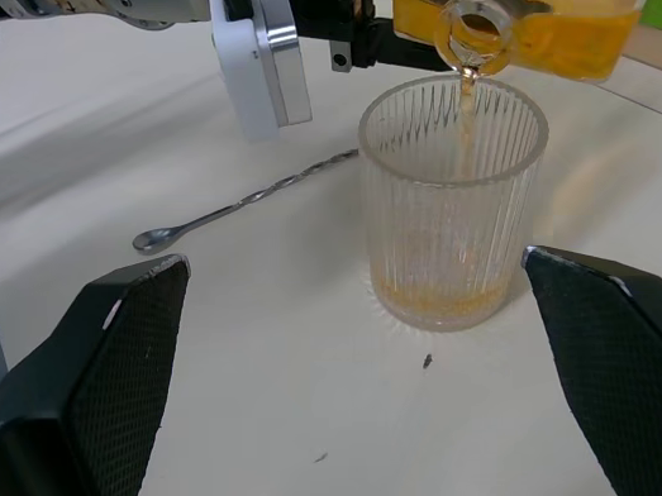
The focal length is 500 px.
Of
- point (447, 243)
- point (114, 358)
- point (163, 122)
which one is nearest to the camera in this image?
point (114, 358)

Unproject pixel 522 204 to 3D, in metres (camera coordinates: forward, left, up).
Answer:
(0.185, -0.070, 0.016)

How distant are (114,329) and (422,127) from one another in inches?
7.00

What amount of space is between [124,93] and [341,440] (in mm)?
335

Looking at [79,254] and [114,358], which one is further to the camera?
[79,254]

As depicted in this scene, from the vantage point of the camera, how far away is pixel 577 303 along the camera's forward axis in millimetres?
87

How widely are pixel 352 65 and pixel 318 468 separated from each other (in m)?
0.17

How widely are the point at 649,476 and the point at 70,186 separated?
35.1 cm

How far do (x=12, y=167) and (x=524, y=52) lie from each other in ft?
1.15

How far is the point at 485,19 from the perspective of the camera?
0.17m

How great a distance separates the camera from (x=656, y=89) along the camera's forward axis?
0.33 metres

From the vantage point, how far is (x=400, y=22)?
192mm

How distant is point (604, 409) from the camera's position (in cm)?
8.0

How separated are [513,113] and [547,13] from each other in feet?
0.14

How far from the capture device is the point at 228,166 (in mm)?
328

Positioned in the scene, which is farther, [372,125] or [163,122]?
[163,122]

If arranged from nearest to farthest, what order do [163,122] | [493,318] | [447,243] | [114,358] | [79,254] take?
1. [114,358]
2. [447,243]
3. [493,318]
4. [79,254]
5. [163,122]

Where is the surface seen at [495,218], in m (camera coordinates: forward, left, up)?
(0.181, -0.059, 0.011)

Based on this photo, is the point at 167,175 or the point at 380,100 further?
the point at 167,175

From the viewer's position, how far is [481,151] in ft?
0.70

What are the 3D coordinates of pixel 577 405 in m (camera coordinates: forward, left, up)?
(0.088, -0.043, -0.027)

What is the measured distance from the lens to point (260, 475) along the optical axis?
201mm

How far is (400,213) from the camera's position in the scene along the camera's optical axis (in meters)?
0.18
